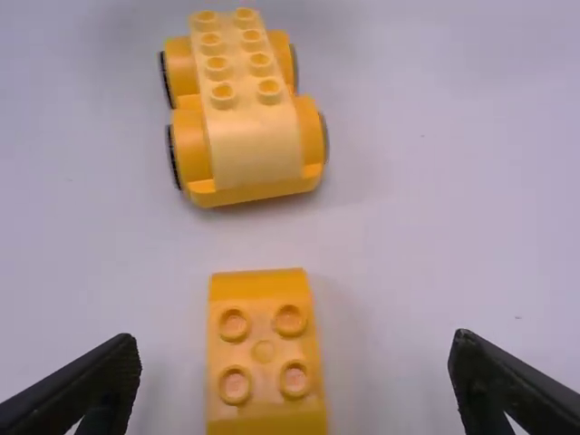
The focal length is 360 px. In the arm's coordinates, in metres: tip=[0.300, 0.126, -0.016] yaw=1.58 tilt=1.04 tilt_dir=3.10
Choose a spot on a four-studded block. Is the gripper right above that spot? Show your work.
Four-studded block: pixel (265, 354)
Where the gripper would land: (292, 354)
Error right in the picture ~ -0.008 m
Error up in the picture ~ 0.000 m
Picture right, in the arm's axes = (cos(yaw), sin(yaw)) = (cos(1.58), sin(1.58)) = (-0.009, 1.000)
Picture up, in the arm's axes = (-sin(yaw), cos(yaw)) = (-1.000, -0.009)
Move = error right * picture right + error up * picture up = -0.008 * (-0.009, 1.000) + 0.000 * (-1.000, -0.009) = (0.000, -0.008) m
Goal = tip + move = (0.300, 0.126) + (0.000, -0.008) = (0.300, 0.118) m
Distance to move = sqrt(0.000**2 + (-0.008)**2) = 0.008 m
Lined up (within 0.02 m)? 0.008 < 0.02, so yes
